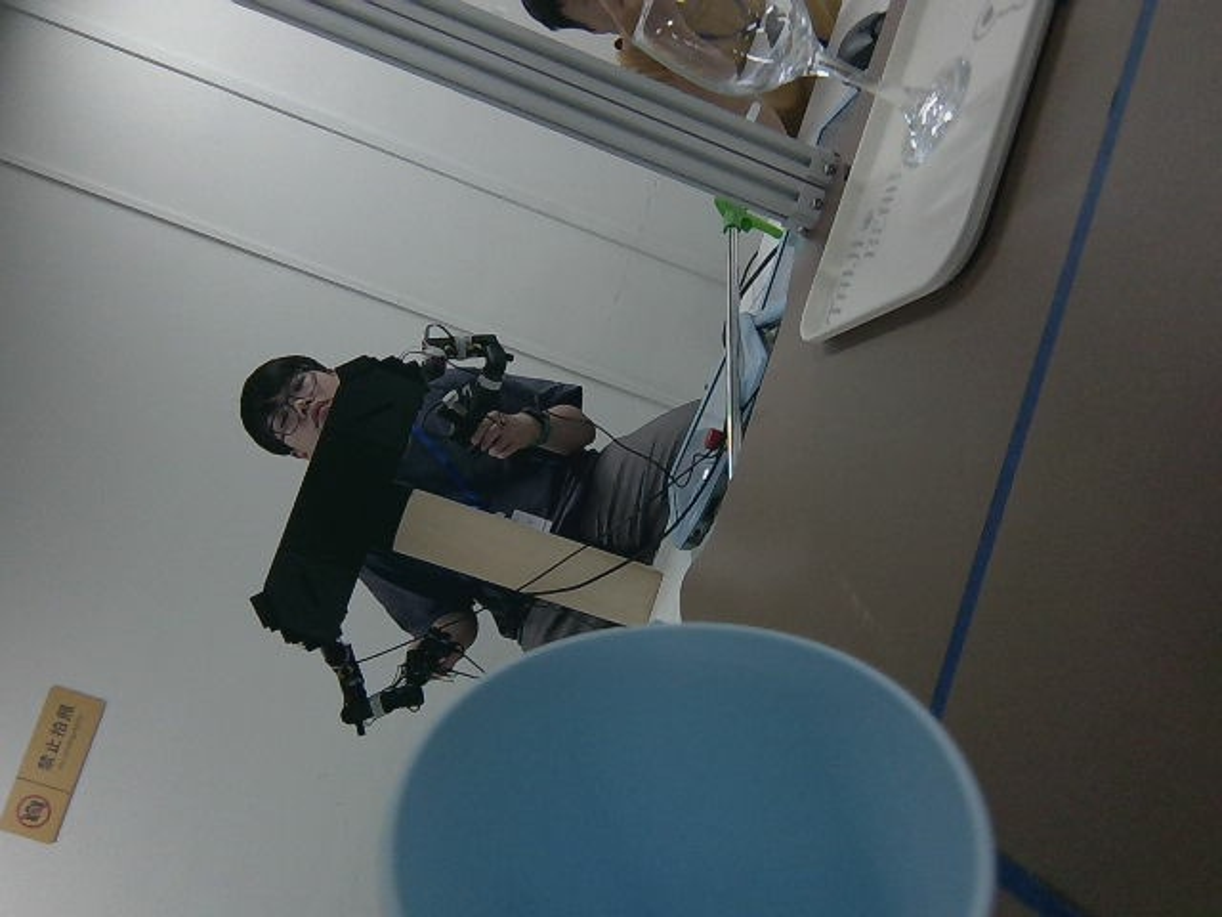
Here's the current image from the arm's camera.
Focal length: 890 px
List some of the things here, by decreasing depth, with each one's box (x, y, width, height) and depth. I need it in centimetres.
1. aluminum profile beam: [235, 0, 599, 229], 72.2 cm
2. white plastic tray: [800, 0, 252, 340], 54.7 cm
3. clear wine glass: [626, 0, 344, 166], 52.0 cm

